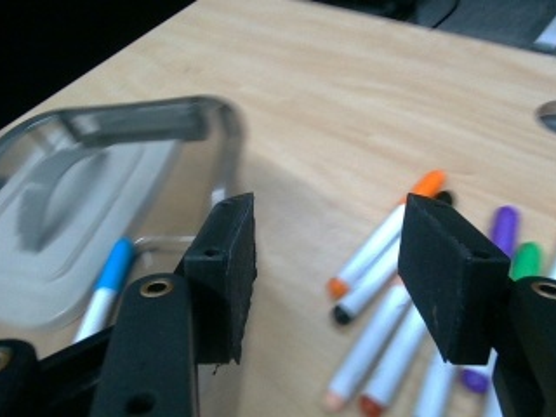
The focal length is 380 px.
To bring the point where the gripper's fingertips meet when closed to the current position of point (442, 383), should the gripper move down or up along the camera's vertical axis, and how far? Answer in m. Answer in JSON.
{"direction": "down", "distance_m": 0.095}

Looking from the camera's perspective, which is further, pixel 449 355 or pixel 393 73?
pixel 393 73

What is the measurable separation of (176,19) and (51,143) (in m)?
0.419

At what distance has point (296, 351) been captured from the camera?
0.255m

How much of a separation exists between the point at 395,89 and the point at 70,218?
1.144 feet

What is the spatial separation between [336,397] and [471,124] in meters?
0.269

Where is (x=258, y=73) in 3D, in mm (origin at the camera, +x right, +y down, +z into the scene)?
(-24, -164, 461)

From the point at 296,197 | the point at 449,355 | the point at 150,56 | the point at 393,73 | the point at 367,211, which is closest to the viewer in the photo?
the point at 449,355

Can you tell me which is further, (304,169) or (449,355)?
(304,169)

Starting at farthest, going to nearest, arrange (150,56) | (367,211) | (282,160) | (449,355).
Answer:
(150,56) → (282,160) → (367,211) → (449,355)

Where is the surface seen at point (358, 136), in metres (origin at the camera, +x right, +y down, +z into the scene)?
(0.079, -0.070, 0.365)

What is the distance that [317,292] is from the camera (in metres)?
0.278

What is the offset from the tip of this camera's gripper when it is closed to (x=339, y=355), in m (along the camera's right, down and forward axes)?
(0.028, 0.091, 0.137)

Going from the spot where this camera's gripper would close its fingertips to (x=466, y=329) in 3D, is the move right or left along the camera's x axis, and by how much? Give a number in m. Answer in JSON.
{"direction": "right", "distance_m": 0.025}

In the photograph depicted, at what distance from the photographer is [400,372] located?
0.225 m

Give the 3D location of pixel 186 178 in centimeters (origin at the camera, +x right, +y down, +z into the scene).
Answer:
(-8.9, -3.0, 37.6)

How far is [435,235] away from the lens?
84mm

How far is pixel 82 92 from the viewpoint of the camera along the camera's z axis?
51.3 cm

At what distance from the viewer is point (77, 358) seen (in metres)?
0.066

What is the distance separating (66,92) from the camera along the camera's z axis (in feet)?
1.708

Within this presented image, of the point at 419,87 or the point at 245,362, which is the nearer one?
the point at 245,362

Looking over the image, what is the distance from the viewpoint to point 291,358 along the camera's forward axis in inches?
9.99

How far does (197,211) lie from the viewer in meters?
0.348

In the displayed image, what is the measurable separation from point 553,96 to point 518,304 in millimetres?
377

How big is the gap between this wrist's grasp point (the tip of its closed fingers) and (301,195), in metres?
0.224

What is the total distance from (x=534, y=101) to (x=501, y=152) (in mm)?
77

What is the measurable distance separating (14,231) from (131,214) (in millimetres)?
118
